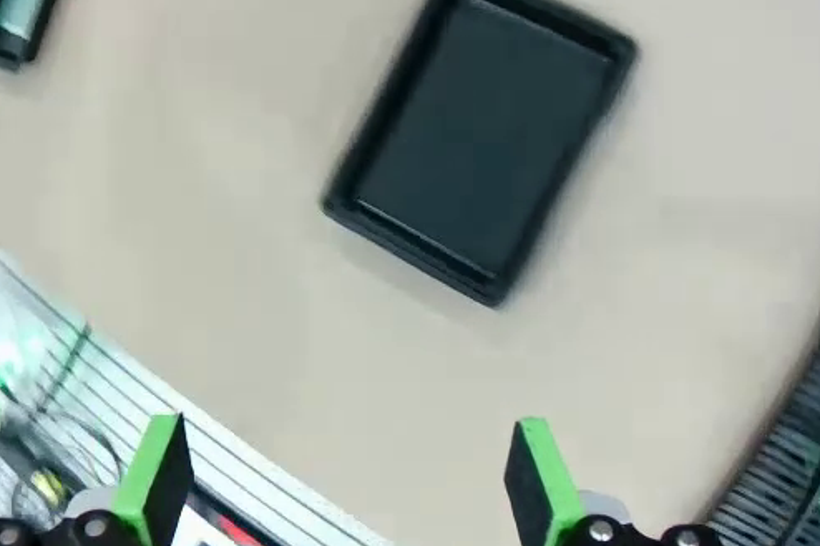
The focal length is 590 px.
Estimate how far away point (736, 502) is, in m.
0.312
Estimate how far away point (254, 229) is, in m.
0.446
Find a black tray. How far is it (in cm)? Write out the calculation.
Pixel: (503, 78)
Endpoints: (387, 82), (565, 175)
Apparent span = √((565 − 387)² + (175 − 82)²) = 201 px
Actual span ≈ 12.7 cm
Depth = focal length × actual span ÷ apparent span = 590 × 12.7 ÷ 201 = 37.3 cm
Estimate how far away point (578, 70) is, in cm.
34.9
